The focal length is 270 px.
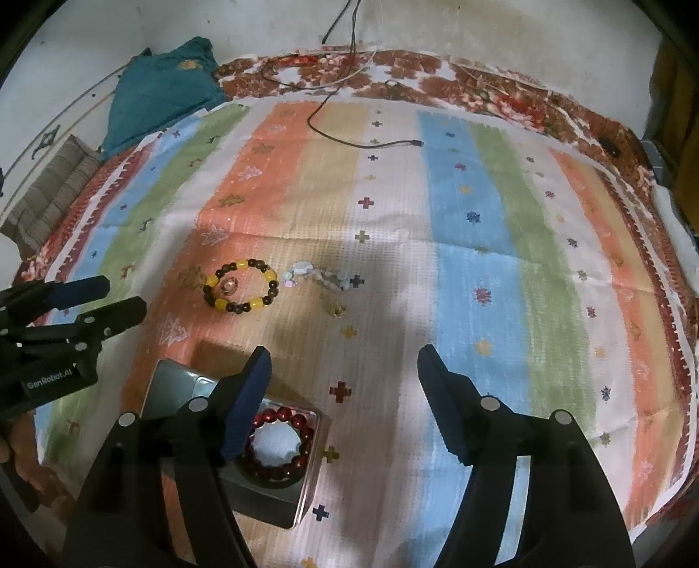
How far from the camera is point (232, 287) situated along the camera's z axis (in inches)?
10.80

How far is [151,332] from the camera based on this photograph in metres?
0.237

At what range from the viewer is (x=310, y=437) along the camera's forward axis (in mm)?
187

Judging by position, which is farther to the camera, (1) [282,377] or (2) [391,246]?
(2) [391,246]

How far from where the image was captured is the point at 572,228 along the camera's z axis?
0.322m

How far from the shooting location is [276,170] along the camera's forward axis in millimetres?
372

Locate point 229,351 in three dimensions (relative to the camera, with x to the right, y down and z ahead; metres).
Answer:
(-0.116, 0.064, 0.239)

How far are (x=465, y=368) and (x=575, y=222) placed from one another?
350mm

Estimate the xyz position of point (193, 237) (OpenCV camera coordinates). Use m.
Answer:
(-0.204, -0.064, 0.308)

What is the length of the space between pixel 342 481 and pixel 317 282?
0.195 meters

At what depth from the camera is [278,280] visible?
0.281m

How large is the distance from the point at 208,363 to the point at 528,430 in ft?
0.853

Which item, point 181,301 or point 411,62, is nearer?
point 181,301

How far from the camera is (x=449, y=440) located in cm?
7.2

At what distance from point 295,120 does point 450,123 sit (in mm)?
317

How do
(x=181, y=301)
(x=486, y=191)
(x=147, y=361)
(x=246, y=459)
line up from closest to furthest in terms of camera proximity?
(x=246, y=459)
(x=147, y=361)
(x=181, y=301)
(x=486, y=191)

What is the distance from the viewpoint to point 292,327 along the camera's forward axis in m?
0.255

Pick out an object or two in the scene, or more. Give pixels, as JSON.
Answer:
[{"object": "red bracelet", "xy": [280, 446]}]
